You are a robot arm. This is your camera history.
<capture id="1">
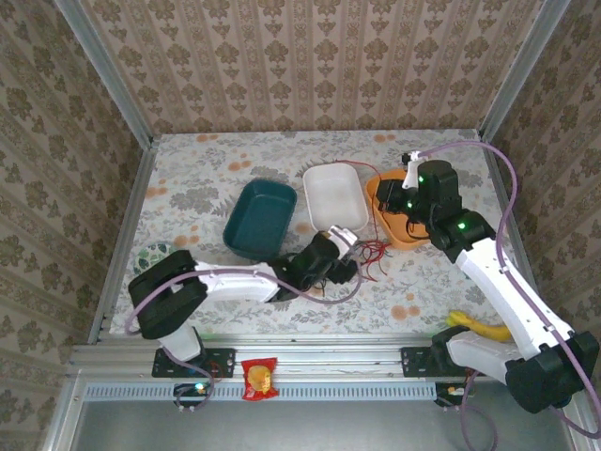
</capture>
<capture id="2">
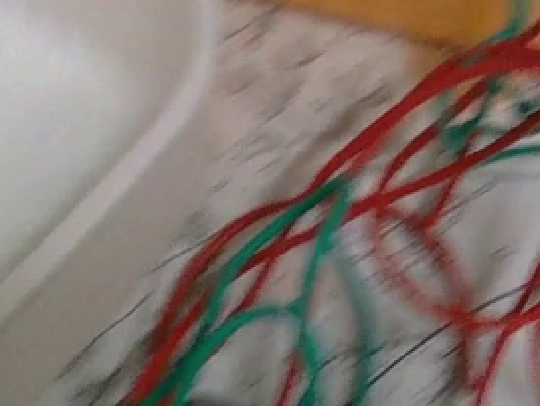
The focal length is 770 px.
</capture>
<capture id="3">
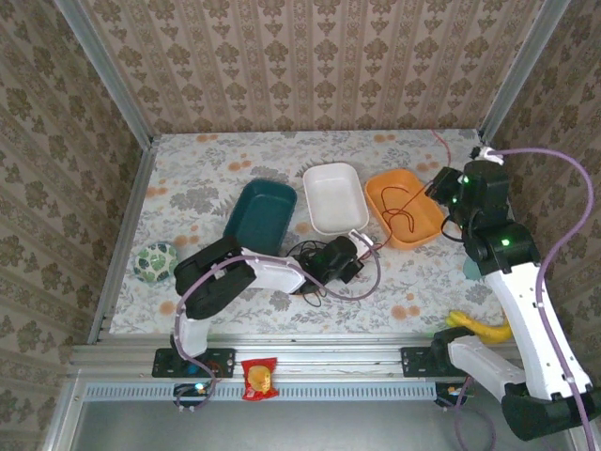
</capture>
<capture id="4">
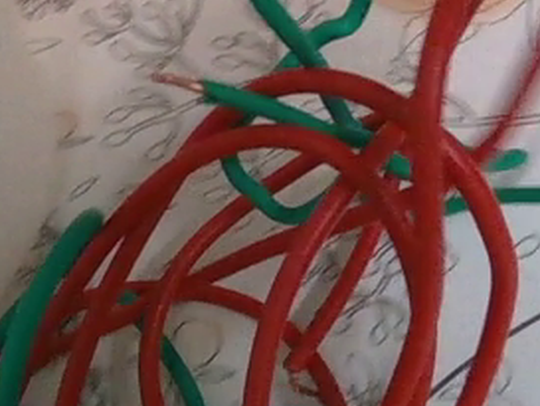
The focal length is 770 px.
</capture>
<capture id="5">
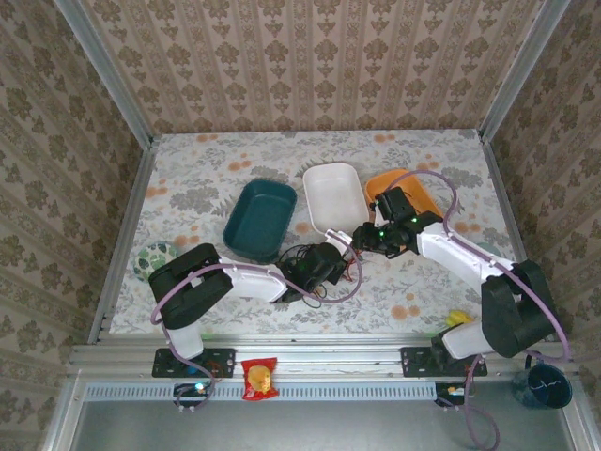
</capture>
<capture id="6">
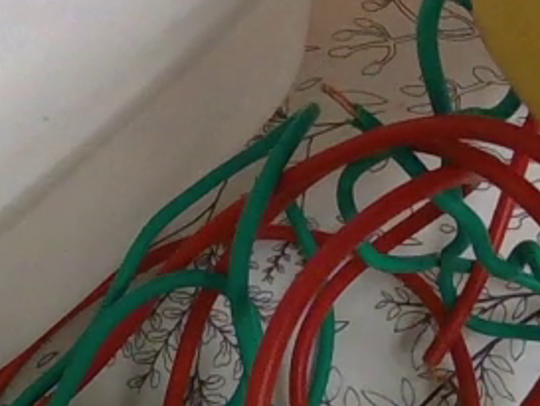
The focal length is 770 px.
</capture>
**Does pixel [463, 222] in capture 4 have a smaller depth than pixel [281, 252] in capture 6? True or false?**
true

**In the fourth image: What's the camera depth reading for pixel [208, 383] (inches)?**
5.2 in

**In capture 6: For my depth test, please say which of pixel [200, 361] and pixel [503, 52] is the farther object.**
pixel [200, 361]

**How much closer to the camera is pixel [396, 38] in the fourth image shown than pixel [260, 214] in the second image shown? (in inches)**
2.7 in

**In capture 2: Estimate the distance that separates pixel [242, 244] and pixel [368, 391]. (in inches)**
2.1 in

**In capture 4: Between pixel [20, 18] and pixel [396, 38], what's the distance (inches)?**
3.3 in

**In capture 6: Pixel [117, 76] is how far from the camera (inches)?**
4.3 in

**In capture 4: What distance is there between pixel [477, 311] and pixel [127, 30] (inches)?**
3.6 in

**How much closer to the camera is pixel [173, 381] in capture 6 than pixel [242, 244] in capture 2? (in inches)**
2.7 in

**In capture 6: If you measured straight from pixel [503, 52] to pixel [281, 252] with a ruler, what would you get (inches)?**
4.1 in

